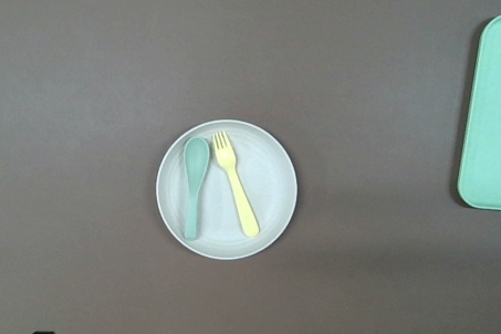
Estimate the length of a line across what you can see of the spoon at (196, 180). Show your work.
True span ≈ 14.5 cm
Edges: (196, 137), (196, 237)
Span in the image = 237 − 137 = 100 px
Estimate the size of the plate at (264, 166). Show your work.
True span ≈ 20.0 cm
Edges: (226, 119), (226, 259)
Span in the image = 259 − 119 = 140 px
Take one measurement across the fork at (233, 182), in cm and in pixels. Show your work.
True span ≈ 15.8 cm
Edges: (217, 132), (252, 236)
Span in the image = √((252 − 217)² + (236 − 132)²) = 110 px
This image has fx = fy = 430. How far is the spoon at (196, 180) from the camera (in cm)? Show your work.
Depth = focal length × true span ÷ span in the image = 430 × 14.5 ÷ 100 = 62.4 cm
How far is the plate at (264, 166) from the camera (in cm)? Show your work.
Depth = focal length × true span ÷ span in the image = 430 × 20.0 ÷ 140 = 61.4 cm
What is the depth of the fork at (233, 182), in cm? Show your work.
Depth = focal length × true span ÷ span in the image = 430 × 15.8 ÷ 110 = 61.8 cm
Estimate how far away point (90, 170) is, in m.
0.635
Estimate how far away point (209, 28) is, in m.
0.602
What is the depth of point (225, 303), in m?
0.649
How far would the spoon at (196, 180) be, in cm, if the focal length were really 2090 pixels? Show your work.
Depth = focal length × true span ÷ span in the image = 2090 × 14.5 ÷ 100 = 303.1 cm
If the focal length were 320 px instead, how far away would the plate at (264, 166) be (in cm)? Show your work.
Depth = focal length × true span ÷ span in the image = 320 × 20.0 ÷ 140 = 45.7 cm
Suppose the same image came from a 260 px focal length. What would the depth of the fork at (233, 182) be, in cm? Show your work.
Depth = focal length × true span ÷ span in the image = 260 × 15.8 ÷ 110 = 37.3 cm
